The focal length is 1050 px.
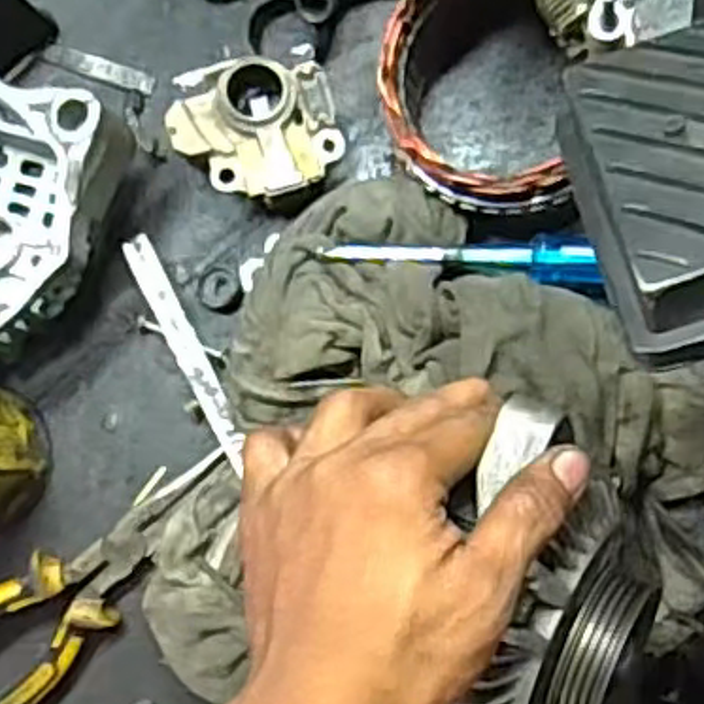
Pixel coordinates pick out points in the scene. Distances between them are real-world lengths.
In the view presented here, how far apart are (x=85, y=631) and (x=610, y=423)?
275 millimetres

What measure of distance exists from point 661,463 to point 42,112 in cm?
31.2

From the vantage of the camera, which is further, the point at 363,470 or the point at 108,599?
the point at 108,599

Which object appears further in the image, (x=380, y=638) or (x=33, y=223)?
(x=33, y=223)

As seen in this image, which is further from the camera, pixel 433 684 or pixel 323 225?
pixel 323 225

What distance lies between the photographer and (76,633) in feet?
1.719

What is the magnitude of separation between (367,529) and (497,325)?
0.132 m

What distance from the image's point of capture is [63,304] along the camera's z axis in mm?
556

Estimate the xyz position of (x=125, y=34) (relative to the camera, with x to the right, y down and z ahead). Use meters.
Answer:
(-0.112, -0.158, 0.568)

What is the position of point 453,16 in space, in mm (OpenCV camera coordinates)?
(51, -162, 526)

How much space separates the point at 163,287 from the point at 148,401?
0.057 metres

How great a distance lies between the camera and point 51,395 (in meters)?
0.559

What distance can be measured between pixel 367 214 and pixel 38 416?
0.206 metres

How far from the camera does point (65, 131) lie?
0.476 meters

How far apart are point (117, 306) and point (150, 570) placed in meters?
0.132

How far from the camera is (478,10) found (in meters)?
0.528

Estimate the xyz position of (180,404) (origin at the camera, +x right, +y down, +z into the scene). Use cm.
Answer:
(-8.3, 2.7, 53.2)

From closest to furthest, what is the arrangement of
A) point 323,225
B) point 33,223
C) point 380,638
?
1. point 380,638
2. point 323,225
3. point 33,223

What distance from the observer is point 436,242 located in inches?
18.85

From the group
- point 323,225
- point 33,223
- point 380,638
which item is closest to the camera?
point 380,638

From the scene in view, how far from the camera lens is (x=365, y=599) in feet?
1.076

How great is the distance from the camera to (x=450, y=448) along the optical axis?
0.359m

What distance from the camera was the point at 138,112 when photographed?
0.556m
